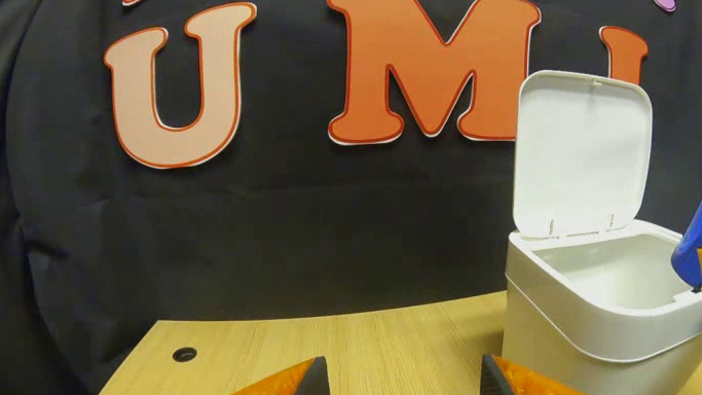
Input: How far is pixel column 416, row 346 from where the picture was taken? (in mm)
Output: approximately 541 mm
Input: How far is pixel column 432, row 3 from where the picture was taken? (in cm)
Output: approximately 43.3 cm
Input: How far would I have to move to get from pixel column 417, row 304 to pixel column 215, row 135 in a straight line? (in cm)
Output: approximately 54.7 cm
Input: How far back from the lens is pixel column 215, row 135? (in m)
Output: approximately 0.494 m
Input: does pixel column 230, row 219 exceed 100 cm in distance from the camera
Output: no
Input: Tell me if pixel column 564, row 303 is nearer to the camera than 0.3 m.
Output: yes
